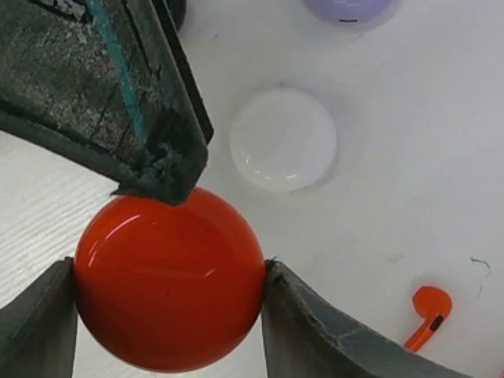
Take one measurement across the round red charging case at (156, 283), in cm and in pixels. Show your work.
Physical size ≈ 4.6 cm
Endpoints: (77, 292), (264, 272)
Size in the image = sqrt((264 - 77)^2 + (292 - 272)^2) = 188 px
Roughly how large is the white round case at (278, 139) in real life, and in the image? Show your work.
Physical size ≈ 4.9 cm
Endpoints: (230, 139), (337, 139)
Size in the image = 337 - 230 = 107 px
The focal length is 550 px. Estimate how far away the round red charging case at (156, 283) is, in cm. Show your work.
Depth = focal length * physical size / size in the image = 550 * 4.6 / 188 = 13.5 cm
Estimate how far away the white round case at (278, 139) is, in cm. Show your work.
Depth = focal length * physical size / size in the image = 550 * 4.9 / 107 = 25.2 cm
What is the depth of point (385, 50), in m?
0.269
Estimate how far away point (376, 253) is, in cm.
25.5
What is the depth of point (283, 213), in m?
0.264
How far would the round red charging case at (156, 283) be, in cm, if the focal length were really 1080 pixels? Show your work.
Depth = focal length * physical size / size in the image = 1080 * 4.6 / 188 = 26.4 cm
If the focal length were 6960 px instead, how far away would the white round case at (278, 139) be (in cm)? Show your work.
Depth = focal length * physical size / size in the image = 6960 * 4.9 / 107 = 318.7 cm
